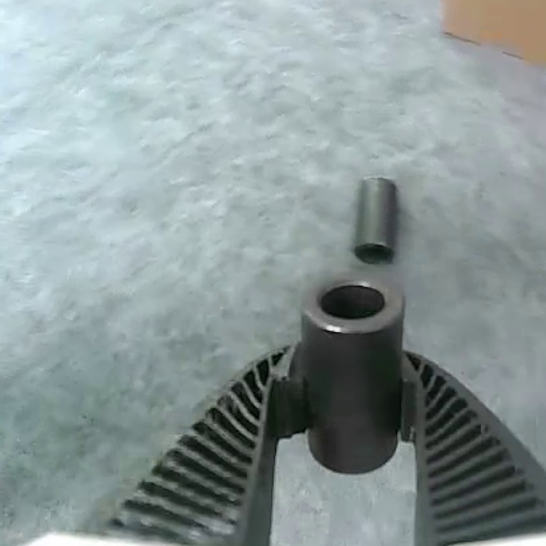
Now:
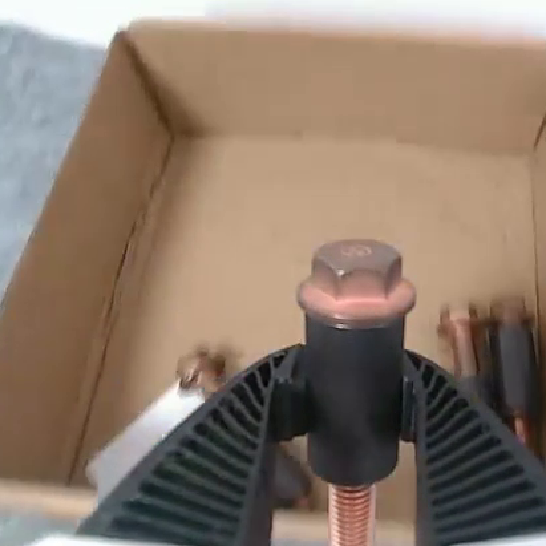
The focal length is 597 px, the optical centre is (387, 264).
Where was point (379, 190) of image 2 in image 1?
out of view
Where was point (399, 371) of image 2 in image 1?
on the gripper
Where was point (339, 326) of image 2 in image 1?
moved
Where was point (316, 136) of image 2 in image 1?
out of view
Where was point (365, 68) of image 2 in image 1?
out of view
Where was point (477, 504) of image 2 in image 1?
on the gripper
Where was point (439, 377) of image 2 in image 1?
on the gripper
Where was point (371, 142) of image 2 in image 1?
out of view
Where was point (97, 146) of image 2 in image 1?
out of view
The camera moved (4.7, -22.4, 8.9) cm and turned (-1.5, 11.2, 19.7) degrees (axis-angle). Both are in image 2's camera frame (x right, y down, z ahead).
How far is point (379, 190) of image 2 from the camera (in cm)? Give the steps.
Same point in image 1: out of view, so can't triangulate
Depth by eye ~ 30.2 cm
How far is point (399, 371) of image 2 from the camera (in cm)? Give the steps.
Same point in image 1: it moves with the camera, so can't triangulate
Depth by eye ~ 11.6 cm
